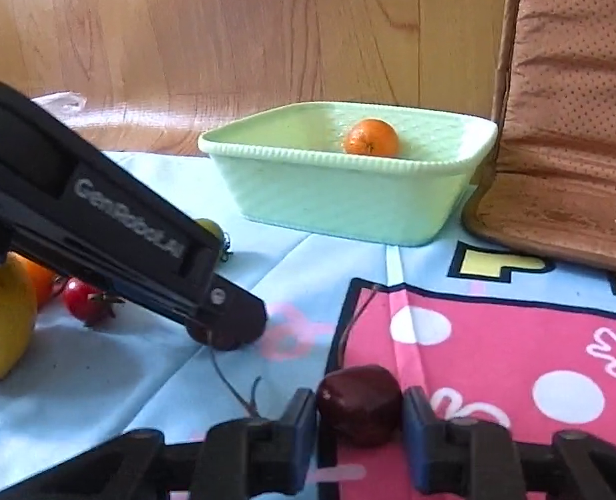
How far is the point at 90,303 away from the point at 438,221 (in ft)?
0.607

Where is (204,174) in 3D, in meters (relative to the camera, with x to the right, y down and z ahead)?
(-0.086, -0.063, 0.406)

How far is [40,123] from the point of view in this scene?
85 mm

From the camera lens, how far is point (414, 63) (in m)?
0.387

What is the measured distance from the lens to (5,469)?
145mm

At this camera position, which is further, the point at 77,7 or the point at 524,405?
the point at 77,7

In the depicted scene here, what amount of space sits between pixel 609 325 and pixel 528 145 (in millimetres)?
204

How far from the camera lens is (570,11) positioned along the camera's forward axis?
29.6cm

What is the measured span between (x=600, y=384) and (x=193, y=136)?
16.99 inches

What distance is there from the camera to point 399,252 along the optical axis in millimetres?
262

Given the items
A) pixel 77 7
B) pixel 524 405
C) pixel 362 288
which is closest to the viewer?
pixel 524 405

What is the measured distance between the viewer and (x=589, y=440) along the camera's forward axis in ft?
0.249

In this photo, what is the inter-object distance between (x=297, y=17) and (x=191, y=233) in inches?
13.77

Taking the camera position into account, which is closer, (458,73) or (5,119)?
(5,119)

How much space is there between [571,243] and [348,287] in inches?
4.88

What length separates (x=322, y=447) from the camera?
0.139 meters

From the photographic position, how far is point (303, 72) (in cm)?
43.1

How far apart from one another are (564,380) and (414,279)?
0.092 metres

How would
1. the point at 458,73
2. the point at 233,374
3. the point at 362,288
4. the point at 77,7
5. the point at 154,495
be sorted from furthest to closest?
the point at 77,7 → the point at 458,73 → the point at 362,288 → the point at 233,374 → the point at 154,495

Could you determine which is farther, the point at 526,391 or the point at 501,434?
the point at 526,391

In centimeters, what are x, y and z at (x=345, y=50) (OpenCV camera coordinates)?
(2.9, -17.3, 40.5)

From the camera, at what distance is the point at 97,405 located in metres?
0.173

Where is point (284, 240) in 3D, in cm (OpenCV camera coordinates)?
(-1.3, -0.6, 28.5)
